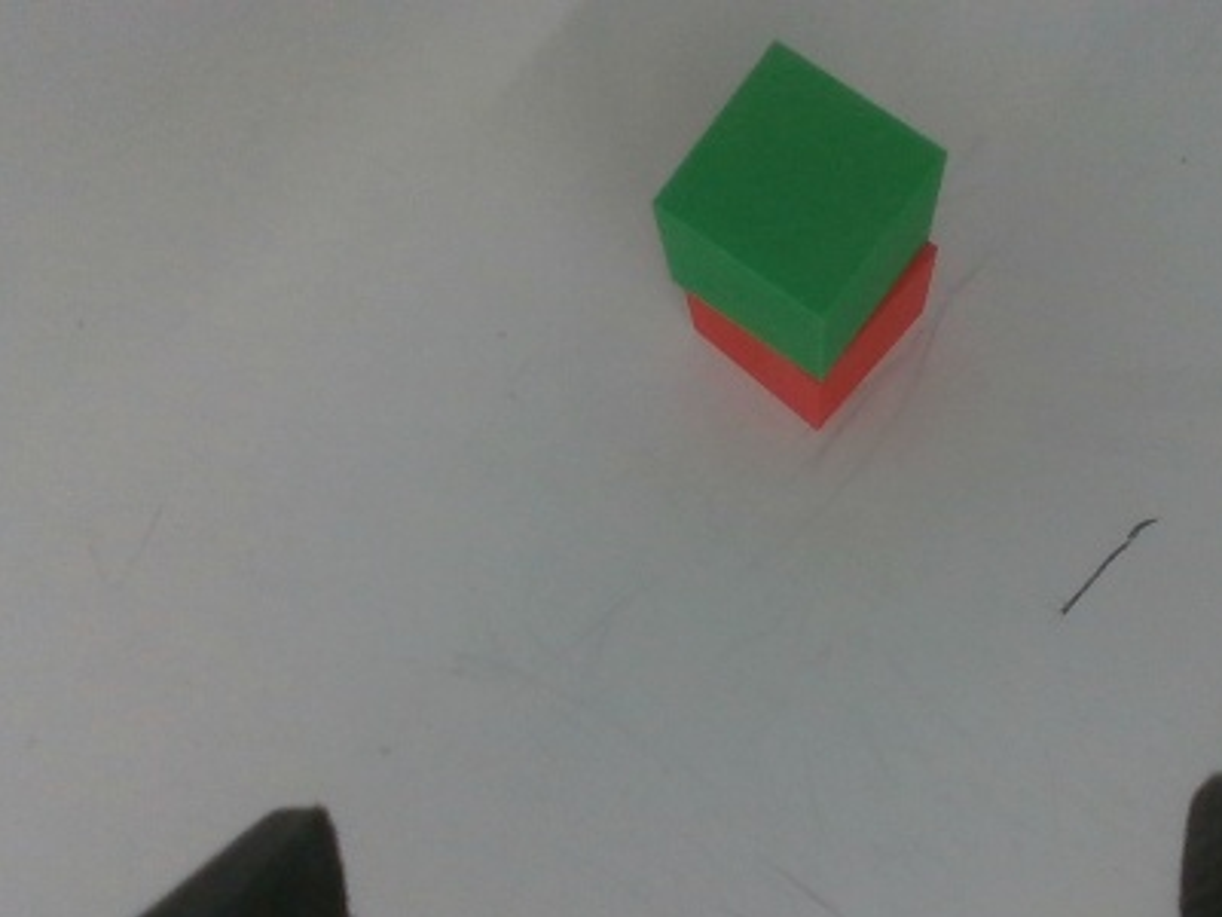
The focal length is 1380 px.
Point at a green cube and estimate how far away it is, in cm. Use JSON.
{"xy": [798, 197], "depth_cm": 31.1}
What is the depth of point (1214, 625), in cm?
39.1
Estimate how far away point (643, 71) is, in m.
0.440
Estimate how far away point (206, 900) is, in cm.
9.9
